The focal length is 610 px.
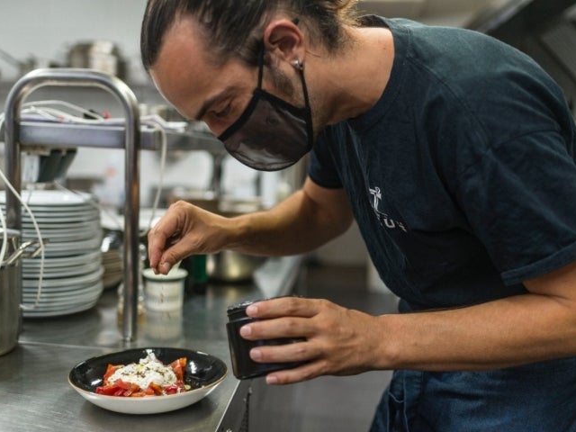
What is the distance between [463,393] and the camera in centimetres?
117

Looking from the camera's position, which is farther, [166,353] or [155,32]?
[166,353]

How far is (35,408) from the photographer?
1017 millimetres

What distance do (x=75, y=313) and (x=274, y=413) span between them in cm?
75

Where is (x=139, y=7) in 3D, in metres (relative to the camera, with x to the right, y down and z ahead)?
(-1.26, -1.76, 5.16)

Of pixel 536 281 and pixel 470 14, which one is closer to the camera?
pixel 536 281

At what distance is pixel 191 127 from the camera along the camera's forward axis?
212 cm

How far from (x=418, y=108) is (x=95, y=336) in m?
0.93

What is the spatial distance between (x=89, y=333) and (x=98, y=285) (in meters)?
0.21

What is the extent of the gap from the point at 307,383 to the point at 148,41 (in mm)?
3067

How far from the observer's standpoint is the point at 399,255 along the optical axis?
3.76 feet

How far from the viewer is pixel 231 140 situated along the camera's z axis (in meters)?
1.03

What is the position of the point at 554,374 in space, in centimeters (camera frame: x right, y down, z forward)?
(48, 28, 110)

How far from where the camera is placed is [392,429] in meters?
1.36

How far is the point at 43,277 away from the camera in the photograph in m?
1.48

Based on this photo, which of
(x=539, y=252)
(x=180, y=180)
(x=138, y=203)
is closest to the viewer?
(x=539, y=252)

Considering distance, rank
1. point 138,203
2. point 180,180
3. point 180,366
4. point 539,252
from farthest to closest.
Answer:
1. point 180,180
2. point 138,203
3. point 180,366
4. point 539,252

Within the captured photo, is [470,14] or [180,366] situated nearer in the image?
[180,366]

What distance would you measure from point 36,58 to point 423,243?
4097 mm

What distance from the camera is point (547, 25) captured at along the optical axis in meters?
4.20

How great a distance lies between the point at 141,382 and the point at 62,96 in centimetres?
468

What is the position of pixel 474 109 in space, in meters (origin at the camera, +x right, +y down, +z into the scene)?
(0.26, -0.15, 0.87)

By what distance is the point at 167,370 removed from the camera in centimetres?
107
